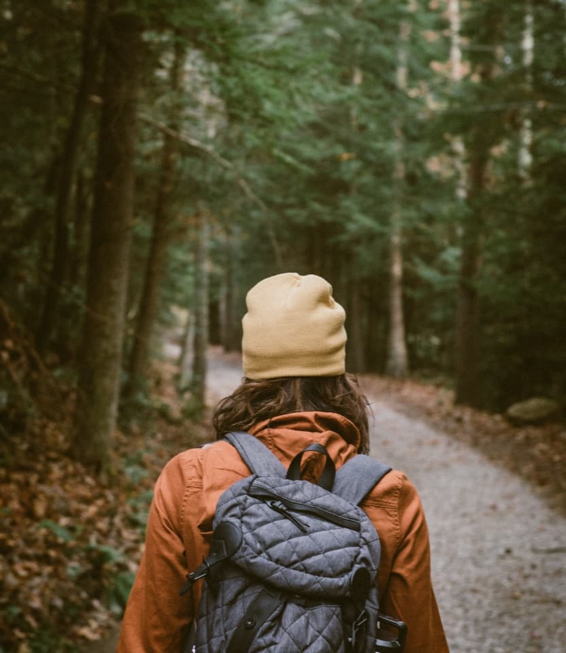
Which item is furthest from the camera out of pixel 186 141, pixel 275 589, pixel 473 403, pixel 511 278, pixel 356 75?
pixel 356 75

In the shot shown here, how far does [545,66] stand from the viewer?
1065 centimetres

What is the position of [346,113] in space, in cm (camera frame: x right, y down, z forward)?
(225, -754, 2116)

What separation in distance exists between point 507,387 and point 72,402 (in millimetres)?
10565

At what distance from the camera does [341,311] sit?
2068mm

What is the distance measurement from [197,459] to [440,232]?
2220cm

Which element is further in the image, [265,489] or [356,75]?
[356,75]

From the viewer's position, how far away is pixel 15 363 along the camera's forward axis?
23.9 ft

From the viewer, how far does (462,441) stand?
12.5m

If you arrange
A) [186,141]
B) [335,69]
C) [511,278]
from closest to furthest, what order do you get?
[335,69]
[186,141]
[511,278]

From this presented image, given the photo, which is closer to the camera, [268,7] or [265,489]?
[265,489]

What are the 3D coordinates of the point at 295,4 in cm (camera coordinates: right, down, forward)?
(43, -1105, 2052)

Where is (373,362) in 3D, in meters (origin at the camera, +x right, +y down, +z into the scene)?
(4.48, 1.76, 29.50)

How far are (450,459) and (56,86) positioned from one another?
881cm

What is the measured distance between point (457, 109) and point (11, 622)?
10.7 m

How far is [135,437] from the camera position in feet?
34.0

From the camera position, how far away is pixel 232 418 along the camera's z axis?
77.1 inches

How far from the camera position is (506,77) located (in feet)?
36.3

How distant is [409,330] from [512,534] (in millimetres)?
21232

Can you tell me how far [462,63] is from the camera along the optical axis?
21438 millimetres

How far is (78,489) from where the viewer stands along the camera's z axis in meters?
6.86

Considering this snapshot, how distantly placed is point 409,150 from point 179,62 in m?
11.8

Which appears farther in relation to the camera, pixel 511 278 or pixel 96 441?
pixel 511 278
